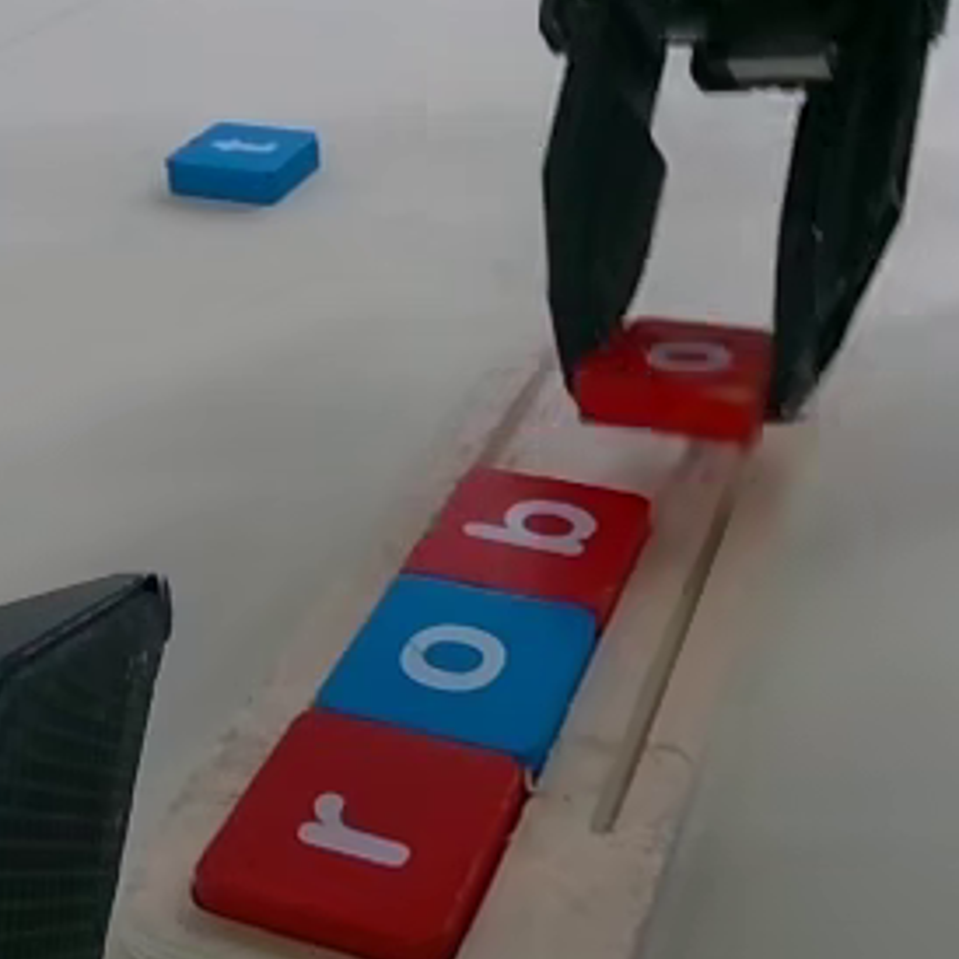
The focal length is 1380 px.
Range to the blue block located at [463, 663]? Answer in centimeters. Somewhere near 20.4 centimeters.
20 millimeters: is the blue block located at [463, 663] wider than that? Yes.
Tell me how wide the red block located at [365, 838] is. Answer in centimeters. Close to 3.4 centimeters.
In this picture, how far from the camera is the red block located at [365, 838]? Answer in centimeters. Around 17.5 centimeters.
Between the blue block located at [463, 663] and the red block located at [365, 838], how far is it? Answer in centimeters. Close to 3.6 centimeters.
